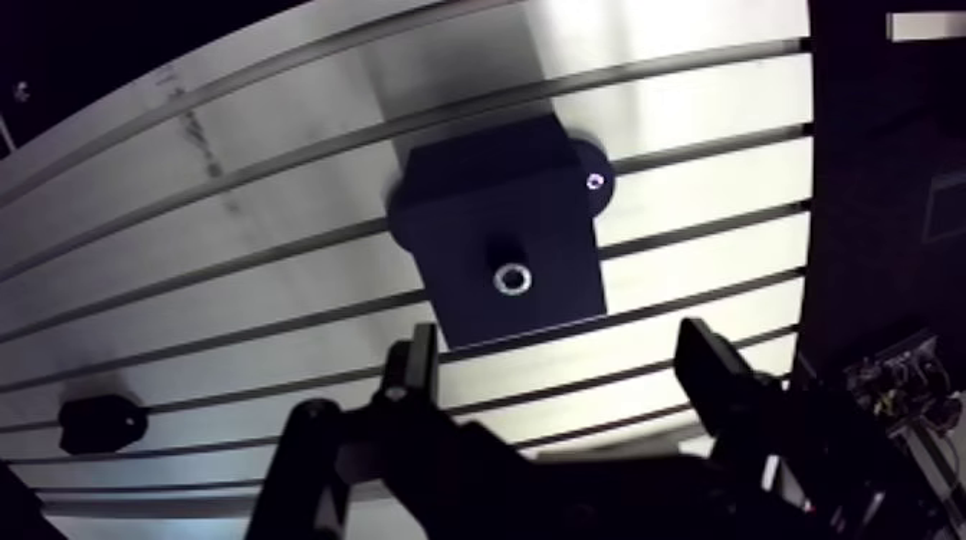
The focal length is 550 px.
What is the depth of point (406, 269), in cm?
31.0
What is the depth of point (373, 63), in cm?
24.5
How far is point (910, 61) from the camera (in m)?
1.087
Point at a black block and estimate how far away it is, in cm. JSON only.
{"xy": [475, 203], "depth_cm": 21.1}
